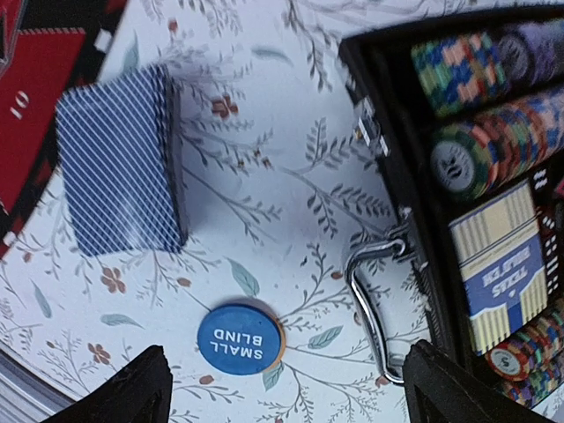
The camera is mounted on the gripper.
**Question:** Order pixel (389, 341) and pixel (520, 169) by distance to the camera: which is closest?
**Answer:** pixel (520, 169)

**Question:** Between pixel (112, 330) and pixel (454, 299), which is at greater depth?
**Answer:** pixel (112, 330)

**Question:** What's the distance from my viewpoint to pixel (33, 185)? Roughly is fine.
**Answer:** around 15 cm

